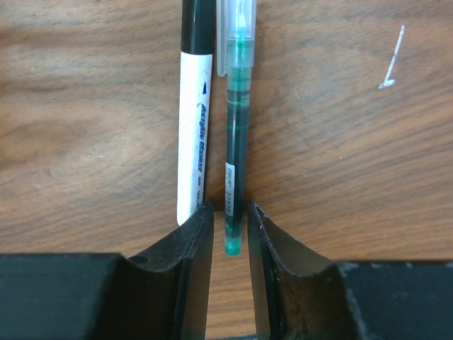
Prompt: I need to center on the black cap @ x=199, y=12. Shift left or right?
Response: Left.

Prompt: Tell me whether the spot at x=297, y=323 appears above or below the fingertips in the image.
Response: Below.

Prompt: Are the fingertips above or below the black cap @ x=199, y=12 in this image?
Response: Below.

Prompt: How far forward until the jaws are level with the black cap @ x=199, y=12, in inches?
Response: Around 1.2 inches.

